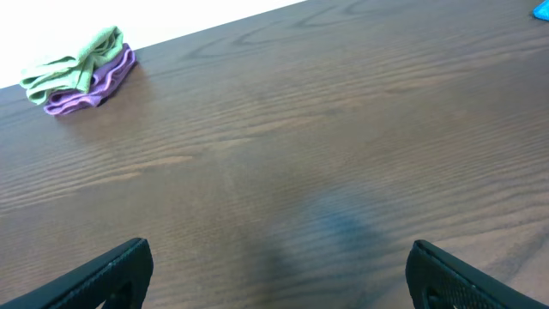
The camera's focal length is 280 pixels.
the cloth @ 62,71 L/R of the jaws:
Left.
gripper advance to level with the cloth @ 62,71:
31.4 cm.
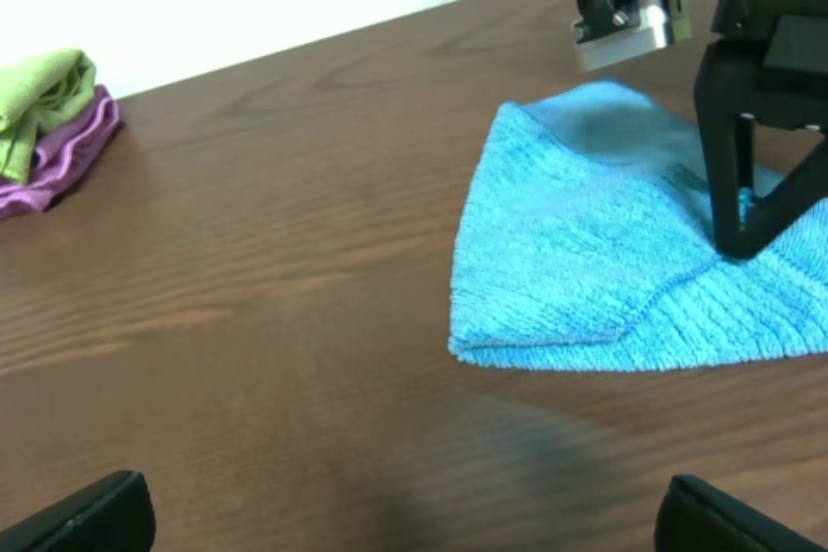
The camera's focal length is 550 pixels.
the blue cloth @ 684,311 L/R of the jaws:
Right.
gripper advance to level with the blue cloth:
15.3 cm.
